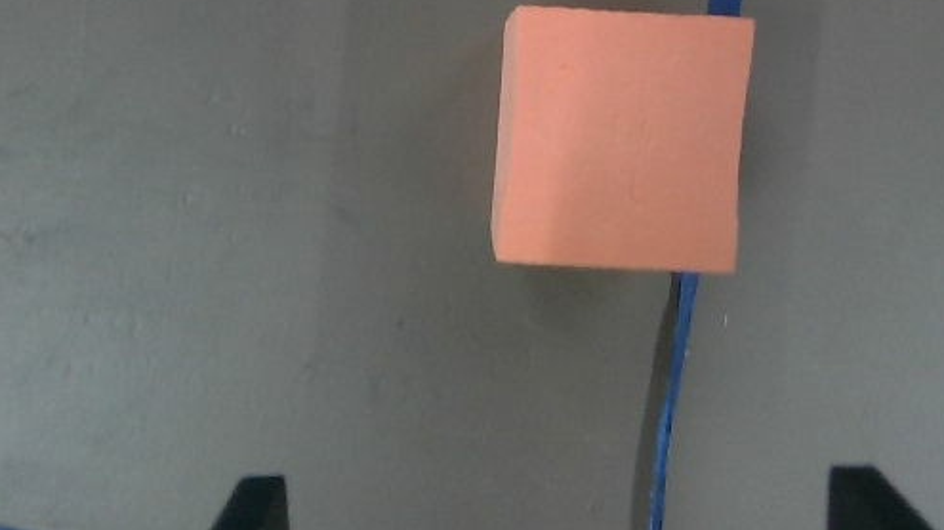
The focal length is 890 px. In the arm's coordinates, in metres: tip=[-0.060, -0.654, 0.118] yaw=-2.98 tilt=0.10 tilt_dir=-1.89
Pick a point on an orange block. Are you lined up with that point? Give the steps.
Orange block: pixel (620, 103)
Spot straight below the gripper: (511, 350)
Offset right in the image ≈ 0.024 m
Offset up in the image ≈ 0.073 m
Image right, in the arm's axes = (cos(yaw), sin(yaw)) = (cos(-2.98), sin(-2.98)) = (-0.987, -0.161)
Image up, in the arm's axes = (-sin(yaw), cos(yaw)) = (0.161, -0.987)
Move = offset right × image right + offset up × image up = 0.024 × (-0.987, -0.161) + 0.073 × (0.161, -0.987) = (-0.012, -0.076) m
New position = tip + move = (-0.060, -0.654) + (-0.012, -0.076) = (-0.072, -0.730) m
Distance to move = √((-0.012)² + (-0.076)²) = 0.077 m
Lined up (within 0.02 m)? 0.077 ≥ 0.02, so no
